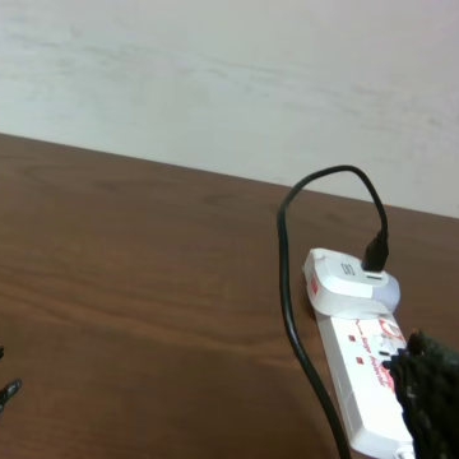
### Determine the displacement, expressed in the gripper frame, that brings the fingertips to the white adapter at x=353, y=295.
140 millimeters to the right / 123 millimeters down / 219 millimeters forward

